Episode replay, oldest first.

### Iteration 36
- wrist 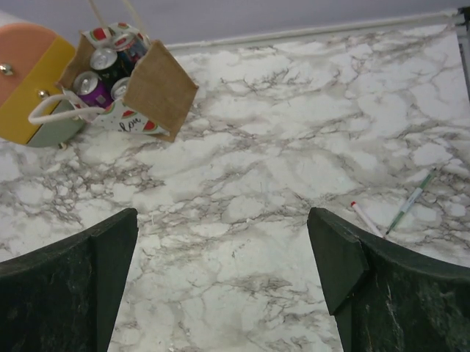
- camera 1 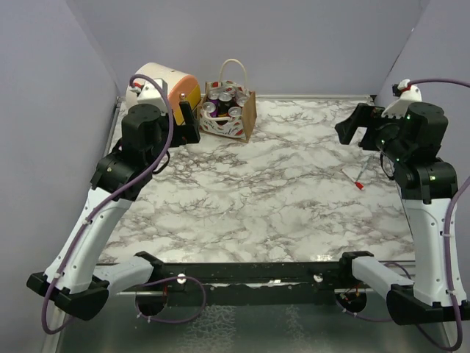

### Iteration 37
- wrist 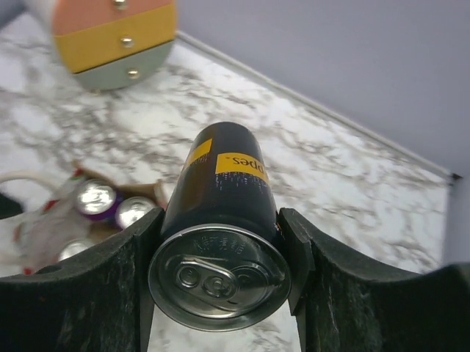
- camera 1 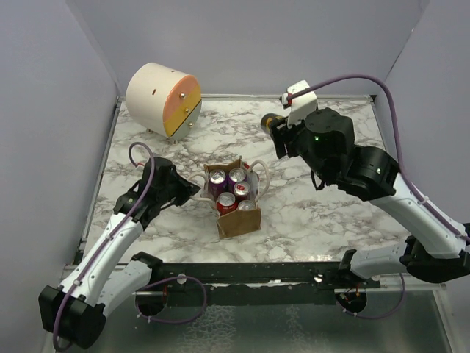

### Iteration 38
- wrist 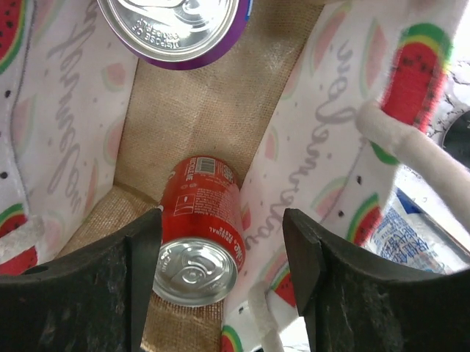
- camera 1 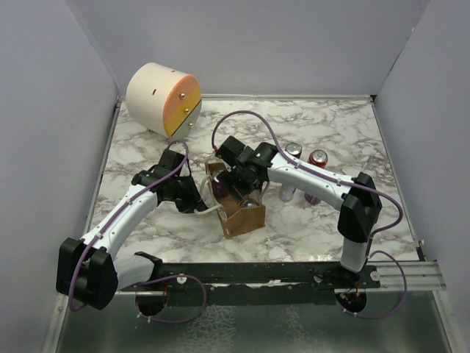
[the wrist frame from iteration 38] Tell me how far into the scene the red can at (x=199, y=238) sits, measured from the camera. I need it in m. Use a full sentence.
The image puts the red can at (x=199, y=238) at a depth of 0.163 m.
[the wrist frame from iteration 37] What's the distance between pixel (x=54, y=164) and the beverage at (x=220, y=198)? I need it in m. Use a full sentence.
The Euclidean distance from pixel (x=54, y=164) to the beverage at (x=220, y=198) measures 0.547 m.
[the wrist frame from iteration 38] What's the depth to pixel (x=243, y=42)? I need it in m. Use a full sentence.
The camera sees pixel (x=243, y=42) at a depth of 0.218 m.
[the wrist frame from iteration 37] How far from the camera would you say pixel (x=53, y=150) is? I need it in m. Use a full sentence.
The estimated depth of pixel (x=53, y=150) from the camera is 0.553 m.
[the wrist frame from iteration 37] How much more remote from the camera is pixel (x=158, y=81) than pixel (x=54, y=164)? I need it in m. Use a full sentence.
With pixel (x=54, y=164) set to zero depth, pixel (x=158, y=81) sits at 0.125 m.
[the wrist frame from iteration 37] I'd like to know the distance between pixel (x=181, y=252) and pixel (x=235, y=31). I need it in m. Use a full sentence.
Going straight from pixel (x=181, y=252) to pixel (x=235, y=31) covers 0.679 m.
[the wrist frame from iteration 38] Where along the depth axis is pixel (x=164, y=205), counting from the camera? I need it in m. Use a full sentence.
Measured from the camera, pixel (x=164, y=205) is 0.188 m away.
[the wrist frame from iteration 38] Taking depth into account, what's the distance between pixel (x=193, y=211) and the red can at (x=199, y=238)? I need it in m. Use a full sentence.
The distance of pixel (x=193, y=211) from the red can at (x=199, y=238) is about 0.018 m.
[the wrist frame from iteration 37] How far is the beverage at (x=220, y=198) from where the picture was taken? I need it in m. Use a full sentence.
The beverage at (x=220, y=198) lies at roughly 0.116 m from the camera.
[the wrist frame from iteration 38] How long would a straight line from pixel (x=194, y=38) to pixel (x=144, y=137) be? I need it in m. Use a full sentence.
From pixel (x=194, y=38) to pixel (x=144, y=137) it is 0.144 m.
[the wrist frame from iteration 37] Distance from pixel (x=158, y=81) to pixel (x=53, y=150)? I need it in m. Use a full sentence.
As the crow flies, pixel (x=53, y=150) to pixel (x=158, y=81) is 0.271 m.
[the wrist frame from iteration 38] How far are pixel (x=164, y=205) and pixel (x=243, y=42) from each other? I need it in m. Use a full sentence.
The distance separating pixel (x=164, y=205) and pixel (x=243, y=42) is roughly 0.135 m.
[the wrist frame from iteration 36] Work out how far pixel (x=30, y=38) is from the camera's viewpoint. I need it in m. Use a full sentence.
By my estimate, pixel (x=30, y=38) is 0.518 m from the camera.
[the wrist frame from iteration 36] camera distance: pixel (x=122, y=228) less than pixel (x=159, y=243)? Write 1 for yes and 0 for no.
1
